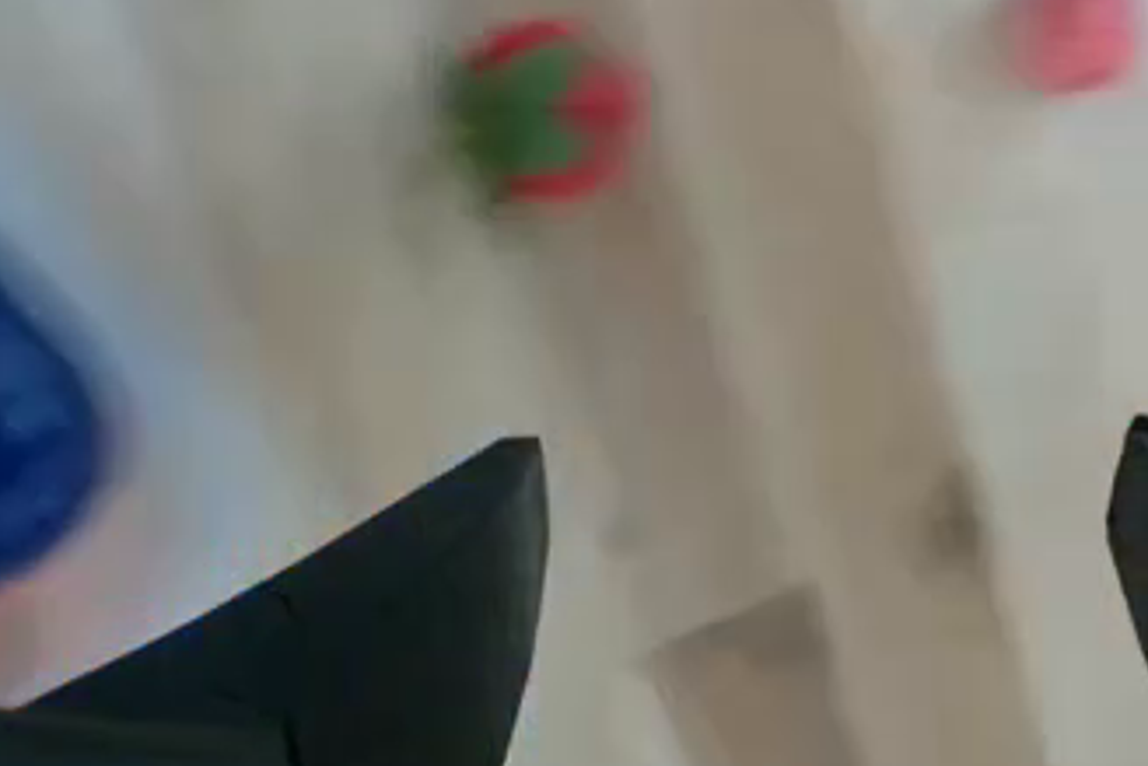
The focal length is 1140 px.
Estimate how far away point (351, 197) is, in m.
0.20
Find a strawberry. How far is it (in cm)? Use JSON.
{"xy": [547, 103], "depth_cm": 18.5}
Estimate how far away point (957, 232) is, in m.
0.24
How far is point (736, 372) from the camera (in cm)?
22.7
